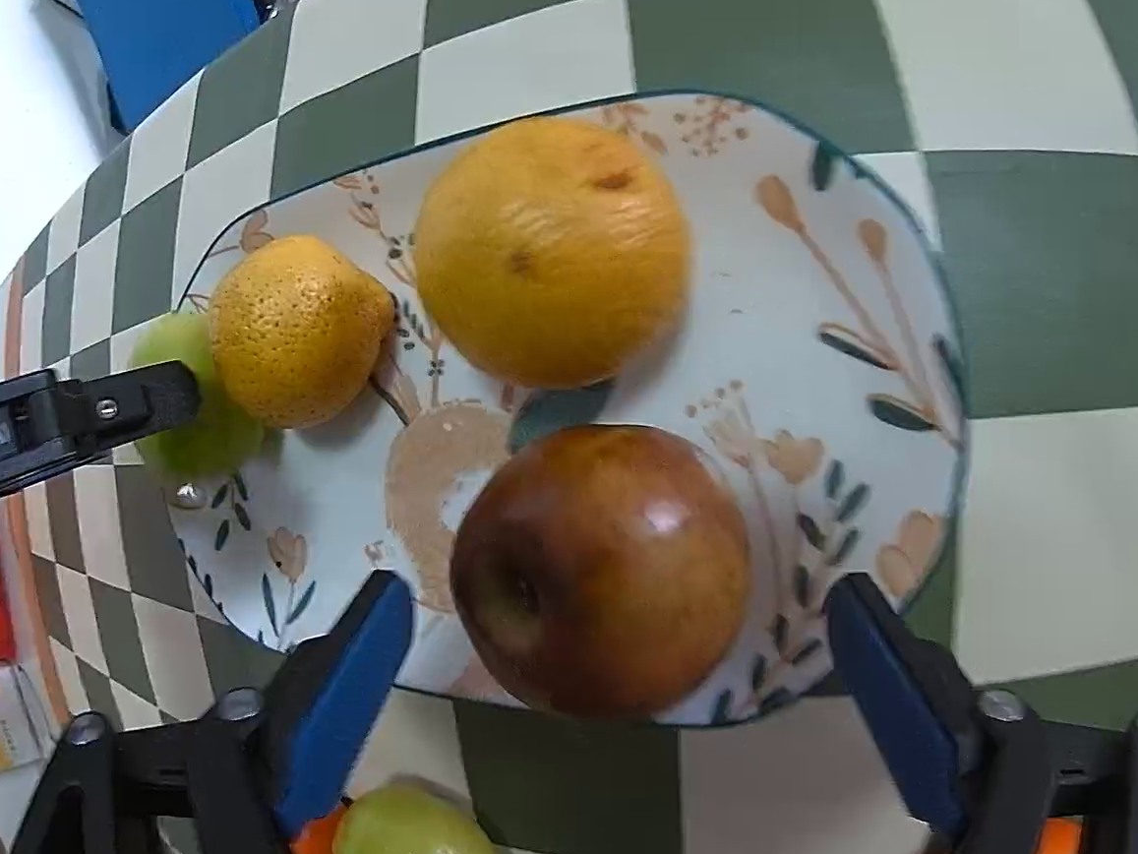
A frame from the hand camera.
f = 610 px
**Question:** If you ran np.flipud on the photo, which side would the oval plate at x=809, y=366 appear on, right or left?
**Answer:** right

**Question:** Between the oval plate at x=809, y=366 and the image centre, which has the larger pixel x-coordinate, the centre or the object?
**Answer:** the object

